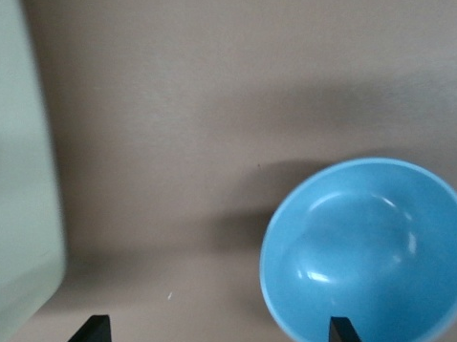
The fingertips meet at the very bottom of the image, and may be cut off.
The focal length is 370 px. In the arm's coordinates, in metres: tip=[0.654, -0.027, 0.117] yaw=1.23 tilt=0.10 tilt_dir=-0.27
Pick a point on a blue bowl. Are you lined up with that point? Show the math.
Blue bowl: pixel (372, 243)
Spot straight below the gripper: (228, 251)
Error right in the image ≈ 0.105 m
Error up in the image ≈ 0.008 m
Image right, in the arm's axes = (cos(yaw), sin(yaw)) = (cos(1.23), sin(1.23)) = (0.334, 0.942)
Image up, in the arm's axes = (-sin(yaw), cos(yaw)) = (-0.942, 0.334)
Move = error right · image right + error up · image up = 0.105 · (0.334, 0.942) + 0.008 · (-0.942, 0.334) = (0.028, 0.102) m
Goal = tip + move = (0.654, -0.027) + (0.028, 0.102) = (0.682, 0.075) m
Length of the move = √(0.028² + 0.102²) = 0.106 m
Lined up (within 0.02 m)? 0.106 ≥ 0.02, so no
